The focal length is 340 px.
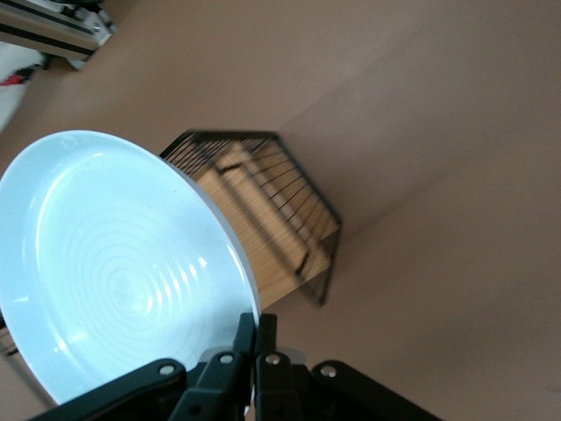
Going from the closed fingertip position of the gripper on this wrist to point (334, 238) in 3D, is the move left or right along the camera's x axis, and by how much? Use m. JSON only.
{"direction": "right", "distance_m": 0.083}

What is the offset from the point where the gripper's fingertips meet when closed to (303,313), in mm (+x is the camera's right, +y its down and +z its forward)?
(43, 98, 364)

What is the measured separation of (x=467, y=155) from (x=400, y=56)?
0.15 meters

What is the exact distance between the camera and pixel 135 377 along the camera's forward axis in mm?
107

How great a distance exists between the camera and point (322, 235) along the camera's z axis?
17.80 inches

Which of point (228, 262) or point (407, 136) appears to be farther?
point (407, 136)

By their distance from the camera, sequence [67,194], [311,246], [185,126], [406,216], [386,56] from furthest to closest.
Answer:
[185,126]
[406,216]
[386,56]
[311,246]
[67,194]

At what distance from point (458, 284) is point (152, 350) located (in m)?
0.41

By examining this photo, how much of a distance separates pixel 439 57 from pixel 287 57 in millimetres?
190

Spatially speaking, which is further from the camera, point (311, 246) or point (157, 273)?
point (311, 246)

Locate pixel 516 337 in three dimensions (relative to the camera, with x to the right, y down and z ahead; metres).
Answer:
(0.320, 0.172, 0.460)

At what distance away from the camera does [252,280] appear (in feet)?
0.52

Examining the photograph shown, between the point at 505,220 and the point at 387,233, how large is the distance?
0.15 metres

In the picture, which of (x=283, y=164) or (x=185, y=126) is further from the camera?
(x=185, y=126)

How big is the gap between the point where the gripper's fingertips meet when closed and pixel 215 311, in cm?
3.0

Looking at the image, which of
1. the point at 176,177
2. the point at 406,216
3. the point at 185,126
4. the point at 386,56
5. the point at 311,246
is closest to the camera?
the point at 176,177

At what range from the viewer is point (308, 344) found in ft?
1.76

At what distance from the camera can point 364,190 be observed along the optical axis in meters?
0.47

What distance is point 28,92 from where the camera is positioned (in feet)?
1.81

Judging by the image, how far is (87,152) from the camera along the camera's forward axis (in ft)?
0.57

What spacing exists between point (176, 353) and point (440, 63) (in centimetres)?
42.2

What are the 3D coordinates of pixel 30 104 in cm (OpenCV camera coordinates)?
(-41.9, -17.8, 55.7)

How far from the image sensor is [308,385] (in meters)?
0.11

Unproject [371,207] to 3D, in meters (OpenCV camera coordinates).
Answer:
(0.122, -0.006, 0.468)

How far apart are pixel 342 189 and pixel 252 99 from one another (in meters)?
0.18

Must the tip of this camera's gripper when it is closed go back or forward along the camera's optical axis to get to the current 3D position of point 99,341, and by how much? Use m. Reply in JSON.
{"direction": "forward", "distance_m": 0.047}

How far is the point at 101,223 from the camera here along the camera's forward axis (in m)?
0.19
